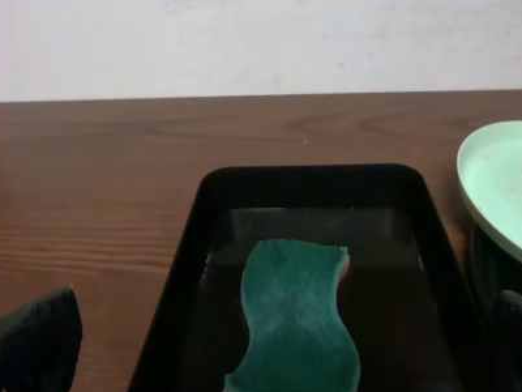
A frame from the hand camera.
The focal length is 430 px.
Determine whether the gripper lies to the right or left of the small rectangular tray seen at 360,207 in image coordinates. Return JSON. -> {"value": "left"}
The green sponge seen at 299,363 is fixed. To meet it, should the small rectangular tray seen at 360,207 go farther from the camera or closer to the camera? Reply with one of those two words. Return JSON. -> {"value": "closer"}
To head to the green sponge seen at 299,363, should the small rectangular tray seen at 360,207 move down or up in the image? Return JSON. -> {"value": "down"}
